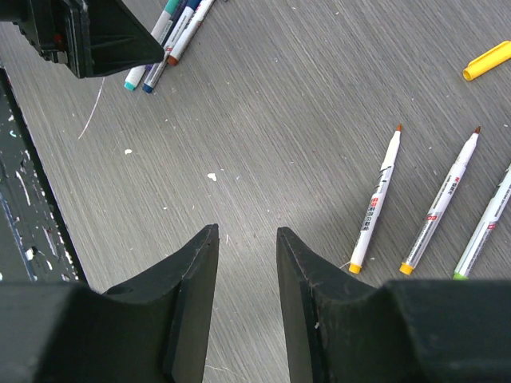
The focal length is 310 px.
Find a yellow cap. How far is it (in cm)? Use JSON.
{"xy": [405, 269], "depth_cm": 26.0}
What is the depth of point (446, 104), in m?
0.265
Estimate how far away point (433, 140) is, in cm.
26.7
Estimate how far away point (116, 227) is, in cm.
35.0
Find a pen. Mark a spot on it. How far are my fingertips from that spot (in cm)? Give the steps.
Where the fingertips would meet: pixel (246, 232), depth ≈ 14.9 cm
Pen: pixel (453, 179), depth ≈ 25.3 cm
Ahead = object depth - fingertip depth = 25.3 - 14.9 = 10.4 cm
Right of the fingertips ≈ 16.7 cm
Down from the fingertips ≈ -3.1 cm
Straight-line distance = √(ahead² + right² + down²) = √(10.4² + 16.7² + (-3.1)²) = 19.9 cm
